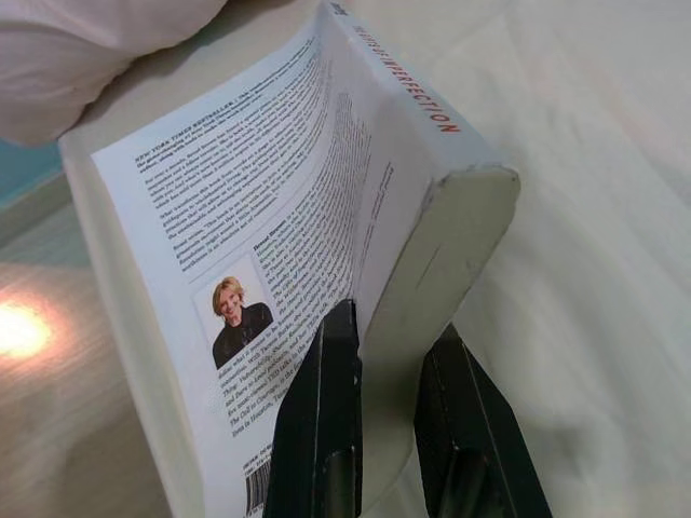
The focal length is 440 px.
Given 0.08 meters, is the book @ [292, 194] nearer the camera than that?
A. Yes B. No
B
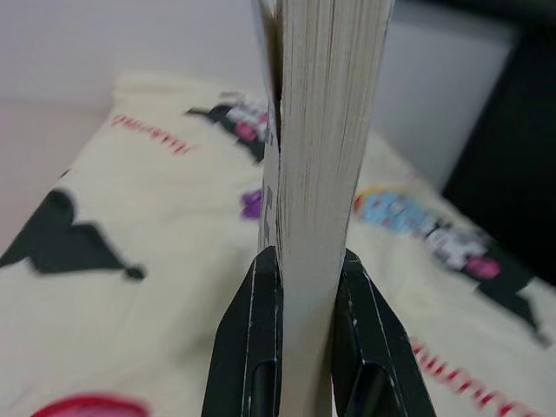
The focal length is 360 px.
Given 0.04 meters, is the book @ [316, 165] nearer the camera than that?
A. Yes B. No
B
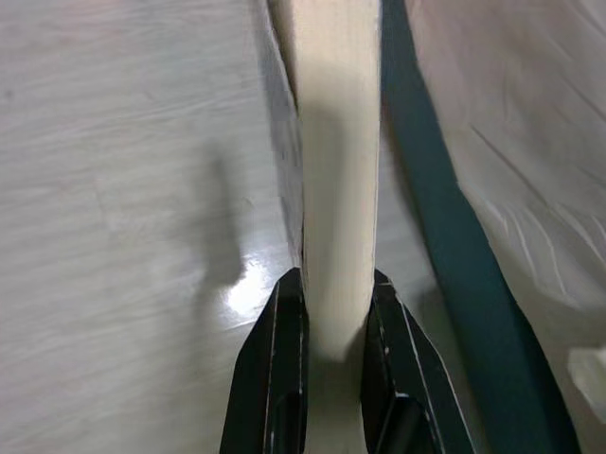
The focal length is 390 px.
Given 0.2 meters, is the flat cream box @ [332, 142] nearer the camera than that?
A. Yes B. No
A
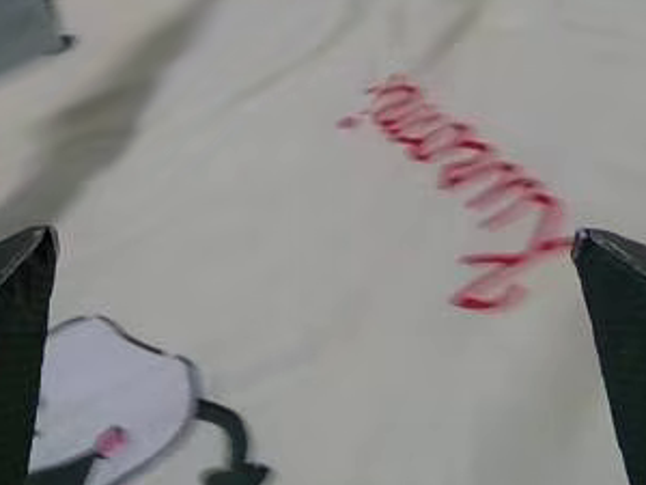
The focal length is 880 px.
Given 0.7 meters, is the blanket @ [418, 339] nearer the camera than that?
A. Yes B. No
A
